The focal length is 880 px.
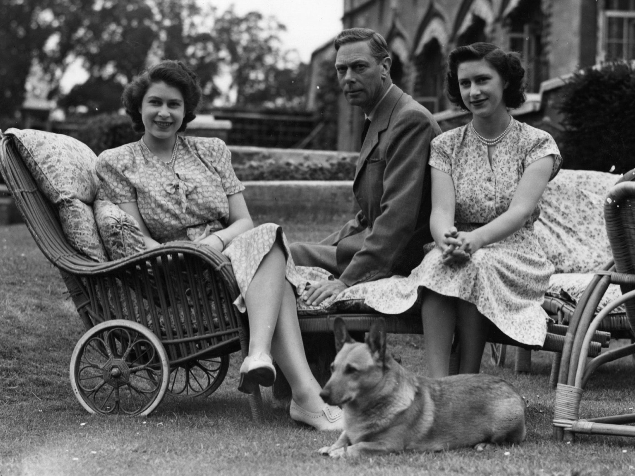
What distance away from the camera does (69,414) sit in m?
4.03

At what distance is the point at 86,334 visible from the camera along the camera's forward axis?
13.0 feet

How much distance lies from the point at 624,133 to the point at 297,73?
3313 cm

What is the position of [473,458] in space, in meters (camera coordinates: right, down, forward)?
(0.55, 0.78, 3.08)

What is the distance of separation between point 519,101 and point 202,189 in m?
1.58

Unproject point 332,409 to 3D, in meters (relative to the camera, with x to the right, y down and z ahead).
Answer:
(0.06, 0.73, 3.72)

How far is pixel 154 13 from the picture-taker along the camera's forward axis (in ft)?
125

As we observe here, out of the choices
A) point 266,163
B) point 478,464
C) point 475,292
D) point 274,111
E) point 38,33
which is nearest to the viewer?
point 478,464

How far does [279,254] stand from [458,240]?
80 centimetres

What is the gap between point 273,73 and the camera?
3949 centimetres

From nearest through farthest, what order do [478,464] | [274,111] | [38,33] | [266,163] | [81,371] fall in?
1. [478,464]
2. [81,371]
3. [266,163]
4. [274,111]
5. [38,33]

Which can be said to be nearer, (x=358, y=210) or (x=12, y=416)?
(x=12, y=416)

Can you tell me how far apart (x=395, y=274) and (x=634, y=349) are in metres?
1.10

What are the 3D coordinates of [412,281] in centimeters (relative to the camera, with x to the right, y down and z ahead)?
(41, 19, 381)

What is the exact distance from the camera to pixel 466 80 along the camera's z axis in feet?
13.1

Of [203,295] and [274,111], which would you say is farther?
[274,111]

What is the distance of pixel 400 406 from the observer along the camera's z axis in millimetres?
3169

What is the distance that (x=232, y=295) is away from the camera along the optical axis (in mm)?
3830

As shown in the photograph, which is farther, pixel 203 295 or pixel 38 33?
pixel 38 33

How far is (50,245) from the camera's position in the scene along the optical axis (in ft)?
13.3

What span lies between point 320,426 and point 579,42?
34.3 ft

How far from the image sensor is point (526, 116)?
36.6ft

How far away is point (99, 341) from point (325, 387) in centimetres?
141
